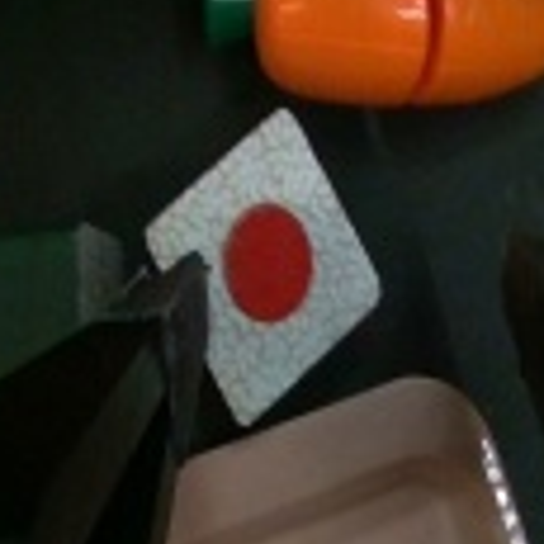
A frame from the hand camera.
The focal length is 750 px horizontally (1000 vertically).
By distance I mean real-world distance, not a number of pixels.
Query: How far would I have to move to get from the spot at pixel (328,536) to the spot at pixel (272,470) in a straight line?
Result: 2.1 centimeters
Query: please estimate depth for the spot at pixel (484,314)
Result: 17.7 centimeters
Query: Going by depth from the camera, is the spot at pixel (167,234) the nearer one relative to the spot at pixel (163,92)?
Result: yep
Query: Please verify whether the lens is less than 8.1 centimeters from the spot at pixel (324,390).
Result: nope
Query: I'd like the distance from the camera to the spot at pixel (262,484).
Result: 16.0 centimeters
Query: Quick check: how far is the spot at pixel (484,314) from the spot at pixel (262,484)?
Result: 6.1 centimeters
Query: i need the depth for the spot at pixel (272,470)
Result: 16.0 centimeters
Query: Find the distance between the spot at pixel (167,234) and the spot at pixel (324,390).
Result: 4.9 centimeters
